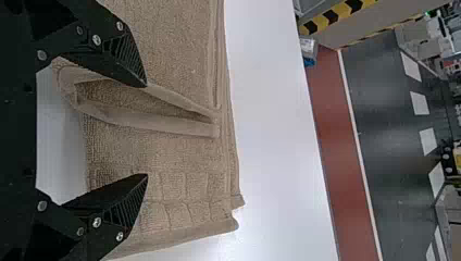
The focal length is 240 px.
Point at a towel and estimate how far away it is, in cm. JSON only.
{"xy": [159, 128], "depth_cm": 24.3}
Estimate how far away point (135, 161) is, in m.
0.23
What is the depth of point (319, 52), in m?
2.48
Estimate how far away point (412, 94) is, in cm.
554.9
